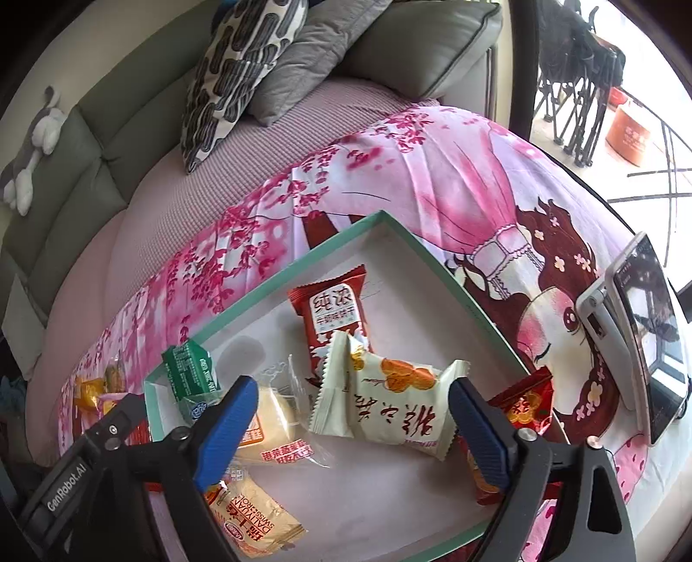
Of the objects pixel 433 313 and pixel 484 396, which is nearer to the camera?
pixel 484 396

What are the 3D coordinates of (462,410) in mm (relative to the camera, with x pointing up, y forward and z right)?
(-40, 90, 43)

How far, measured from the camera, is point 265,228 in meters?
0.275

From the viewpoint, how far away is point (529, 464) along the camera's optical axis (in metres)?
0.050

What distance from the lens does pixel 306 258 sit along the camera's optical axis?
208 millimetres

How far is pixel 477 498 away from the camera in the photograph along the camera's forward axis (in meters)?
0.125

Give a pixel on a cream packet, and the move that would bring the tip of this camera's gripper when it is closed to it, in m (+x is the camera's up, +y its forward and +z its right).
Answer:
(389, 404), offset (-0.020, 0.012, 0.021)

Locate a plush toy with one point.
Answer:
(33, 143)

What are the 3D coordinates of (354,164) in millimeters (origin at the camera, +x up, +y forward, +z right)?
(161, 277, 4)

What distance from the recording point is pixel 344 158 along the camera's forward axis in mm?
287

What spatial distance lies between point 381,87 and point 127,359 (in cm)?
59.7

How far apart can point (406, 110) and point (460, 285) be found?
0.324m

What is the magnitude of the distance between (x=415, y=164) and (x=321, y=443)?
0.912 ft

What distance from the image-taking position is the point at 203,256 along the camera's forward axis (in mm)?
295

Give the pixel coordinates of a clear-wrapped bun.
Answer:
(270, 422)

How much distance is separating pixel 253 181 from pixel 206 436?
1.156 ft

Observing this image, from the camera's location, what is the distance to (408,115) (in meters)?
0.301

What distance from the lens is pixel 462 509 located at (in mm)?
127

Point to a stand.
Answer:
(610,346)

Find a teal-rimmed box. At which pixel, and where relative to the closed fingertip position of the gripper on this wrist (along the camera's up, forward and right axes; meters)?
(472,303), offset (0.037, 0.029, 0.076)

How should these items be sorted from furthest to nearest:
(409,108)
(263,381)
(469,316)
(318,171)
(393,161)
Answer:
(409,108) > (318,171) > (393,161) > (263,381) > (469,316)

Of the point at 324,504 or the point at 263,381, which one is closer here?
the point at 324,504

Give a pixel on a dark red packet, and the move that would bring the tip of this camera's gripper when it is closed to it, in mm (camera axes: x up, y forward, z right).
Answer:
(331, 314), offset (30, 53, -14)
